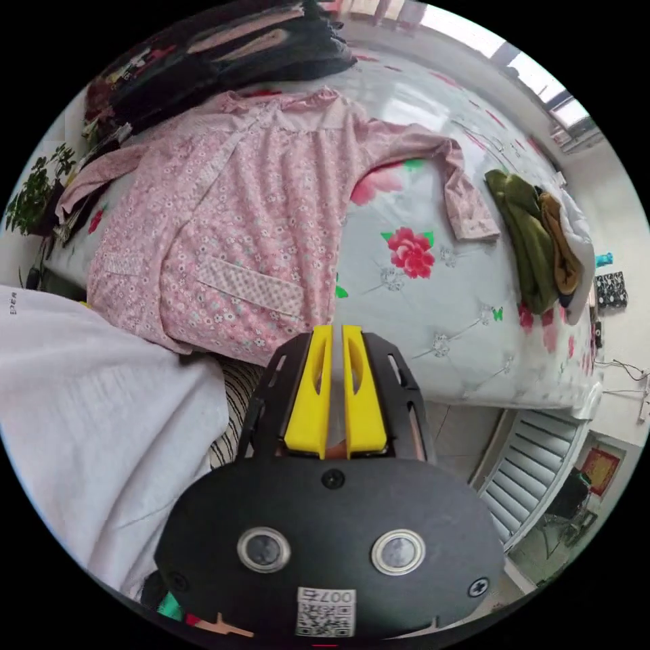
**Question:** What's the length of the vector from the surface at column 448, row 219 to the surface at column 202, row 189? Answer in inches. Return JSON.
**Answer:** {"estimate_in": 15.7}

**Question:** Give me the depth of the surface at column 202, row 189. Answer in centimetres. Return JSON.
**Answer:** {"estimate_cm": 20.8}

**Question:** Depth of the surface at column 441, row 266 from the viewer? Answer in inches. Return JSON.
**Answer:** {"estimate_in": 9.8}

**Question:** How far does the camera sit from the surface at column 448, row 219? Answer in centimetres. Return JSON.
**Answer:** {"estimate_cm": 25.0}

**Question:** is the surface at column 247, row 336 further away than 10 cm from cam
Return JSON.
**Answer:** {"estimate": true}

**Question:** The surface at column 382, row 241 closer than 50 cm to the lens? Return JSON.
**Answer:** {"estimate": true}

